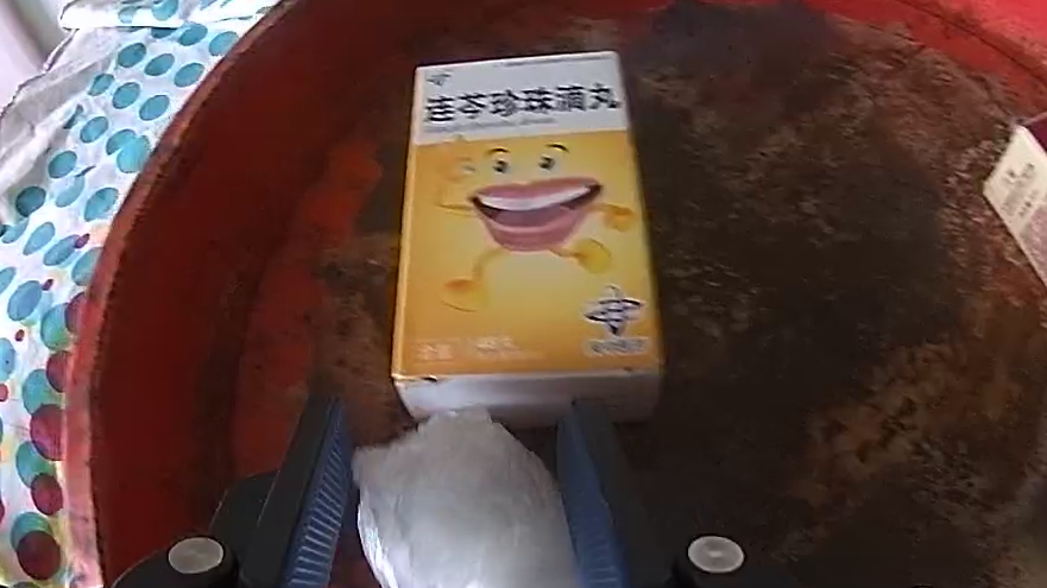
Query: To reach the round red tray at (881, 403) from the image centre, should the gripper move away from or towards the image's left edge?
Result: Away from
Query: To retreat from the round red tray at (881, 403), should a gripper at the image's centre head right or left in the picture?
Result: Left
